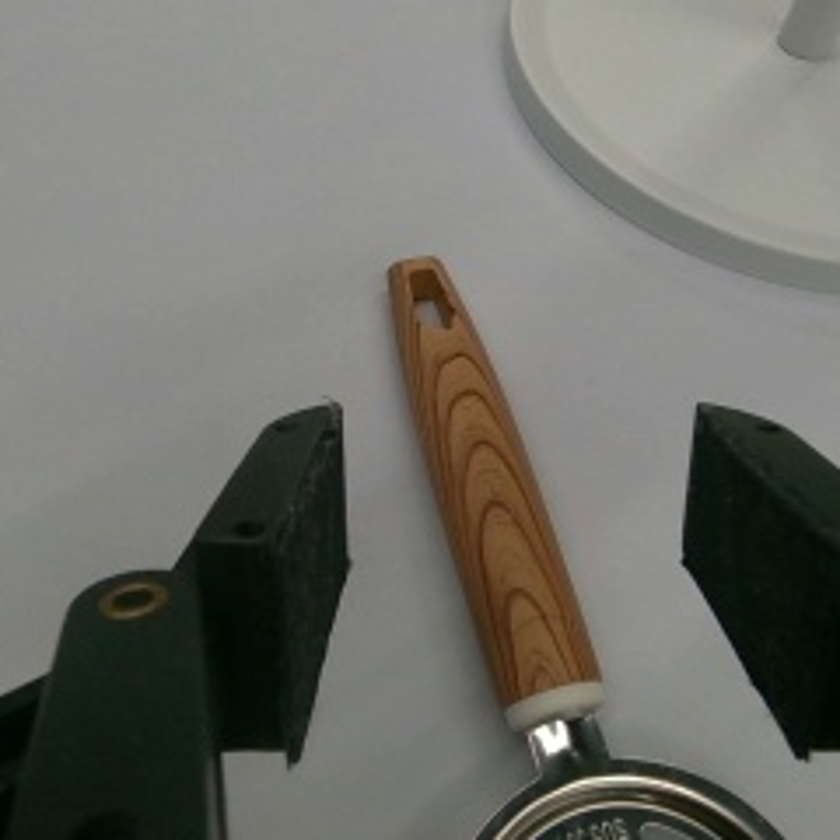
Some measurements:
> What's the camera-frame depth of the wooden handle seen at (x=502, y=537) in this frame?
I'd say 15.4 cm.
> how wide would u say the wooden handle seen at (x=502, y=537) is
Best guess: 2.1 cm.
